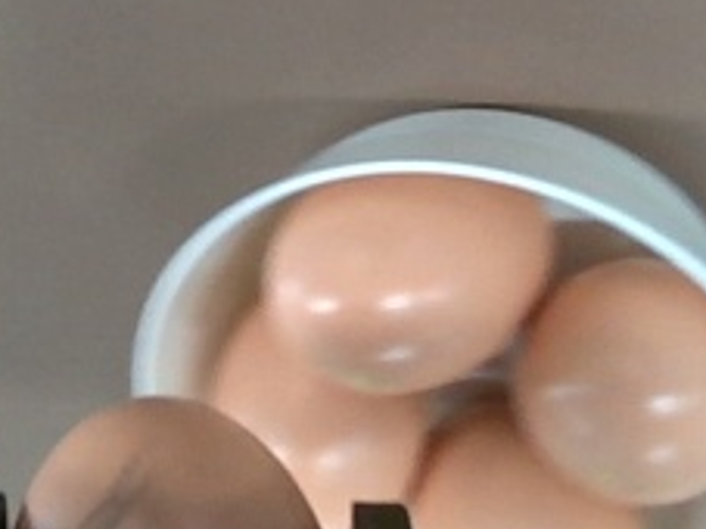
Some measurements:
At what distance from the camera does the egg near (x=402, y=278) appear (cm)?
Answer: 20 centimeters.
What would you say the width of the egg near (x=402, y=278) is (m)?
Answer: About 0.05 meters.
